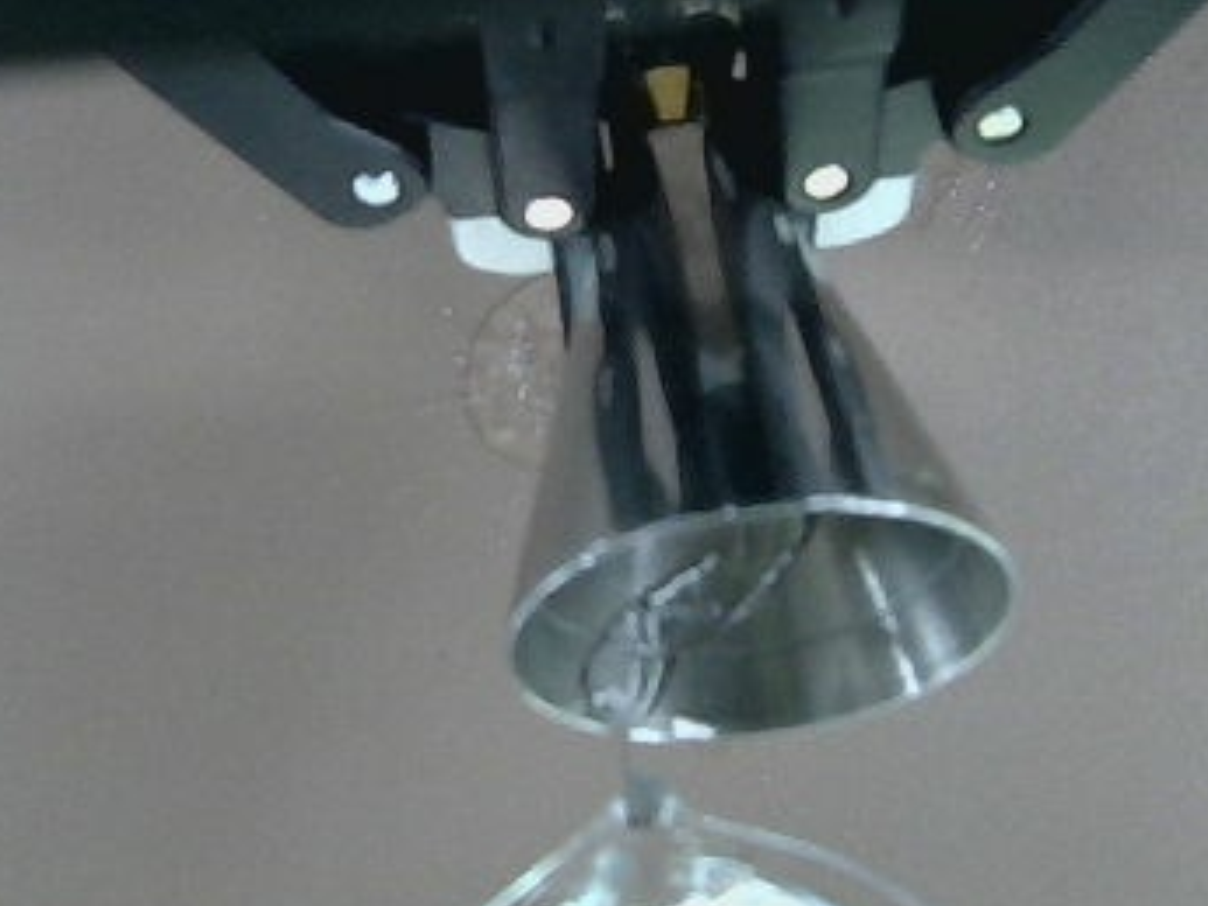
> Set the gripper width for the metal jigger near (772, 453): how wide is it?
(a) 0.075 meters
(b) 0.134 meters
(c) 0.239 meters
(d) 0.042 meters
(d)
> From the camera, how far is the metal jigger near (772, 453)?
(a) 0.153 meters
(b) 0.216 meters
(a)
